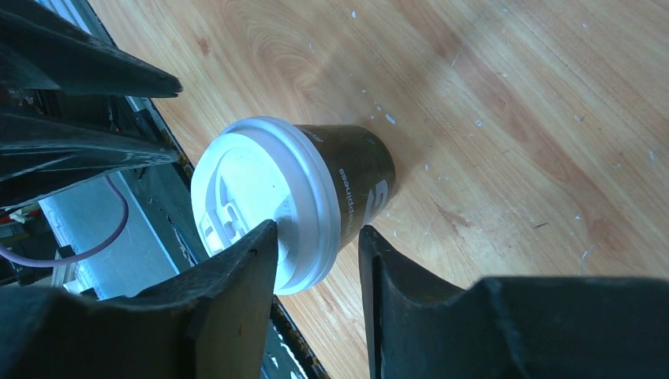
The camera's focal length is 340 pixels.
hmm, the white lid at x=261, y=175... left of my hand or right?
left
